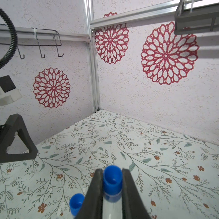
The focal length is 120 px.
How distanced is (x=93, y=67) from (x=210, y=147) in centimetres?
62.0

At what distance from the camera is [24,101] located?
0.487 metres

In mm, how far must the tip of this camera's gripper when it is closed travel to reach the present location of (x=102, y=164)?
302

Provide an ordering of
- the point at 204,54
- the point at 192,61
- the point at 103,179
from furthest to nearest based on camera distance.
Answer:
the point at 192,61 > the point at 204,54 > the point at 103,179

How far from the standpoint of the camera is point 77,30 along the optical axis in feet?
1.917

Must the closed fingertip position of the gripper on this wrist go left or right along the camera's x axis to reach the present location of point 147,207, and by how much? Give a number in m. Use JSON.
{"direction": "right", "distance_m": 0.082}

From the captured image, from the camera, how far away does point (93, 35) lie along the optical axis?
2.057 feet

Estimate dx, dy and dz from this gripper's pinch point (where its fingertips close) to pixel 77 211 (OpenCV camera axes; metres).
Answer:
(-0.033, 0.045, 0.028)

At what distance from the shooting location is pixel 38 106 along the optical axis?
528mm

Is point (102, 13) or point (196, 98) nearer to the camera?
point (196, 98)

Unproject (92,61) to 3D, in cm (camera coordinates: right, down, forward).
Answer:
(-9.6, -25.2, 67.5)

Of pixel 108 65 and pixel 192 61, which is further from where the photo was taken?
pixel 108 65

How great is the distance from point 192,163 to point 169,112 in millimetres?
219

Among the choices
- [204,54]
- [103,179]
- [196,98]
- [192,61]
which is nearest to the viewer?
[103,179]

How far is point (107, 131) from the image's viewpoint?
0.525 meters

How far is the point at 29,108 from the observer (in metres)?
0.504

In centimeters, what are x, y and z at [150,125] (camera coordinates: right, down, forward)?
(18.6, 6.5, 55.1)

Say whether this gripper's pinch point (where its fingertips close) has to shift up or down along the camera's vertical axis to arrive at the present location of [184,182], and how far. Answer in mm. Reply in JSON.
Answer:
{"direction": "down", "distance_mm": 124}

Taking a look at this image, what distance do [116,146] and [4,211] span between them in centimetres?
31.4

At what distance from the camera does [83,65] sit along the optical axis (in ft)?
2.170

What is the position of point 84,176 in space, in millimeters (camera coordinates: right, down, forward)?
(-69, 171, 344)

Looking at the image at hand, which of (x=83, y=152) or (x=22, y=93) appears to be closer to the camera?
(x=83, y=152)

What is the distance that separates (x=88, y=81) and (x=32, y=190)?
0.525 m

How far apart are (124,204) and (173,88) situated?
19.80 inches

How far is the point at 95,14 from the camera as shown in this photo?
1.946ft

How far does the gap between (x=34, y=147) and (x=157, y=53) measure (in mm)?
498

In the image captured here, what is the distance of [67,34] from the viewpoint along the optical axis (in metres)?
0.525
